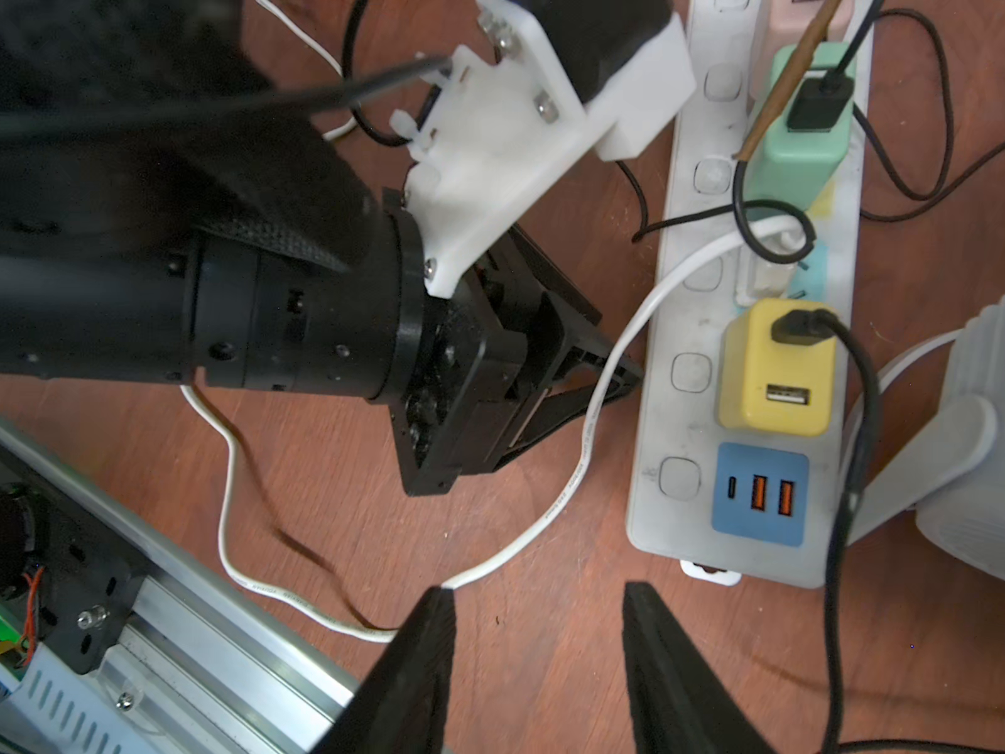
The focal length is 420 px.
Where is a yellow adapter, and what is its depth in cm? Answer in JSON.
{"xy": [777, 378], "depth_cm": 14.0}
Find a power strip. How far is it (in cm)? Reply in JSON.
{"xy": [685, 522], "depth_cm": 17.9}
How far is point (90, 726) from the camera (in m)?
0.251
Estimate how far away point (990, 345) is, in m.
0.124
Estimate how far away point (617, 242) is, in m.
0.220
